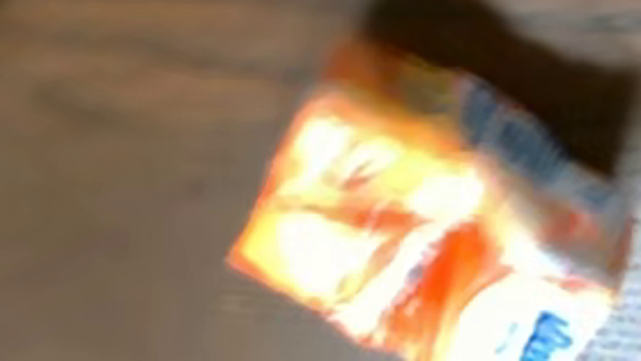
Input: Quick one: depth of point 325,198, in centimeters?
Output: 14.1 cm
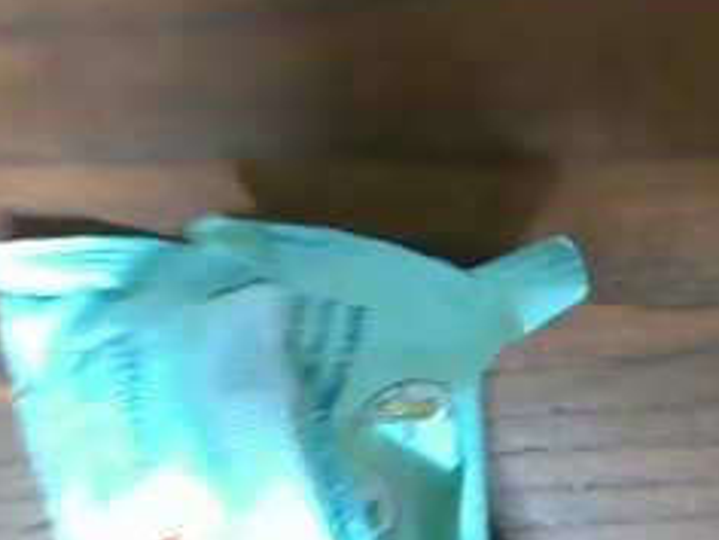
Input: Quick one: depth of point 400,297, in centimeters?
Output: 13.3 cm
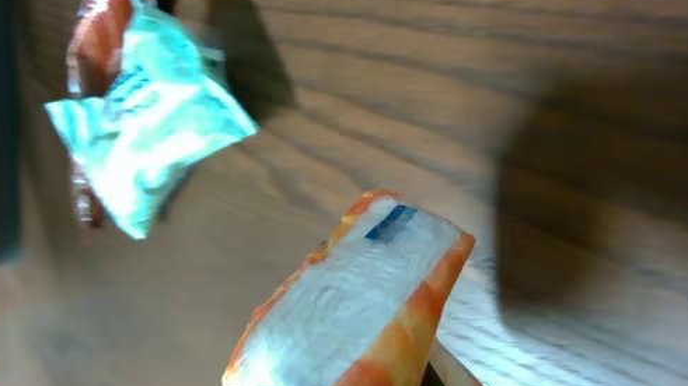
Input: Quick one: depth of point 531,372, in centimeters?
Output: 13.2 cm
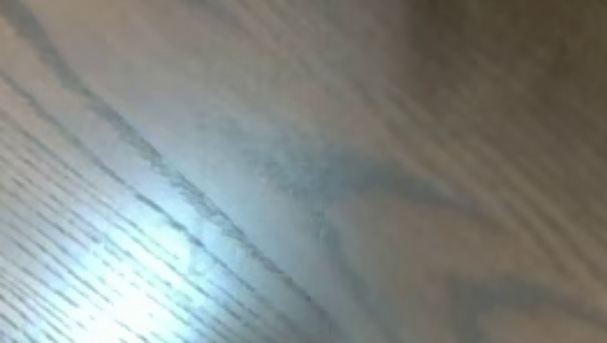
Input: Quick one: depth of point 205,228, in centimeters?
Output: 33.7 cm
